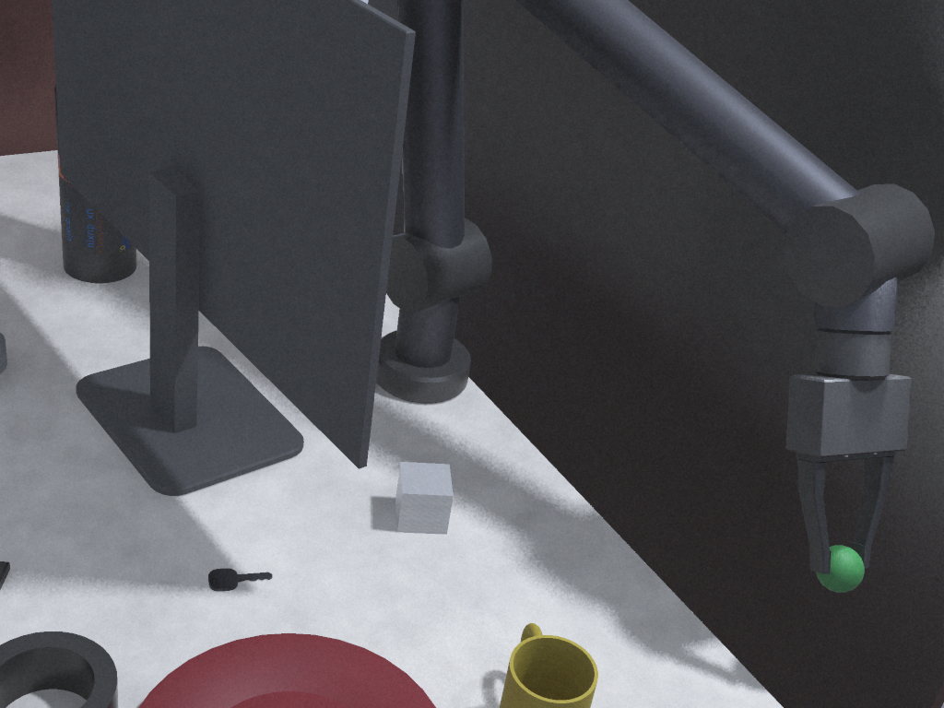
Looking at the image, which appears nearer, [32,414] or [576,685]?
[576,685]

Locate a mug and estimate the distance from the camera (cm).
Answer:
[548,673], 103.0 cm

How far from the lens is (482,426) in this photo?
137.6 centimetres

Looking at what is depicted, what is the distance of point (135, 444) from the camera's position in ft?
4.109

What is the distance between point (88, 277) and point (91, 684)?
666mm

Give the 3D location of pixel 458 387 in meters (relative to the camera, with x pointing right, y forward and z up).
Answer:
(-0.015, 1.406, -0.038)

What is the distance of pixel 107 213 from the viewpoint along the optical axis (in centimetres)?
134.0

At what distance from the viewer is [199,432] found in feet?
4.208

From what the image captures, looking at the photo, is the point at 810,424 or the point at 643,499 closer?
the point at 810,424

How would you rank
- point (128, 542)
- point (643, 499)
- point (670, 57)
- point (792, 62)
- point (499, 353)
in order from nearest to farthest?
point (670, 57) < point (128, 542) < point (792, 62) < point (643, 499) < point (499, 353)

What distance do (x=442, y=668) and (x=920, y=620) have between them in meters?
0.494

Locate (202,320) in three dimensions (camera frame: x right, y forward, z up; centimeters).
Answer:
(-32.1, 147.9, 4.0)

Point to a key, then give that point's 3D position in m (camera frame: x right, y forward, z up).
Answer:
(231, 579), at (-0.217, 1.122, -0.203)

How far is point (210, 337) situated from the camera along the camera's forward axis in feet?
4.758

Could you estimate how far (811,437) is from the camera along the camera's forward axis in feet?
3.332

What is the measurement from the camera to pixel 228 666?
1.026 meters

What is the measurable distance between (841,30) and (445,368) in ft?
1.787

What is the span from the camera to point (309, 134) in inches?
38.33

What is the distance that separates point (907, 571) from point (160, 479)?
2.428 feet
